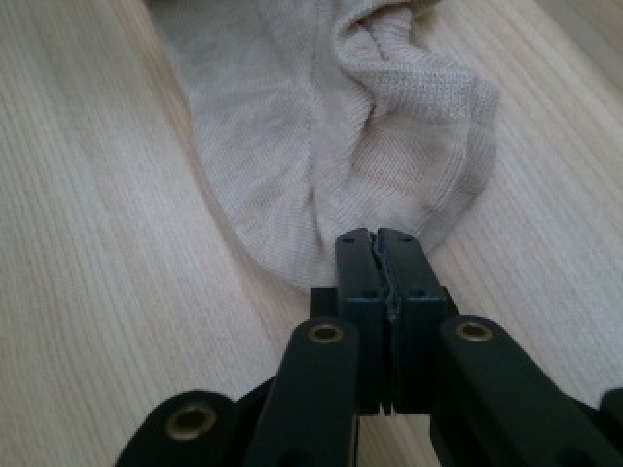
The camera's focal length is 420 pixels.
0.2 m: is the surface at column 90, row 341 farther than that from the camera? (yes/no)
No.

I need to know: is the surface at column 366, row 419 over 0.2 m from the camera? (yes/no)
No.

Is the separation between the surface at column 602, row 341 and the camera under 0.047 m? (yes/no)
No.

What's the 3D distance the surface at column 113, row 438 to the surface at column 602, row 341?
approx 0.125 m

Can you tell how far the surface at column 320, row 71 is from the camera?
About 0.115 m.

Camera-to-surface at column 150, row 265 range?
Roughly 0.120 m from the viewpoint.

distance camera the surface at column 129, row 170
It's 0.129 m away.

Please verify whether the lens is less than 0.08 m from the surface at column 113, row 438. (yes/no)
No.

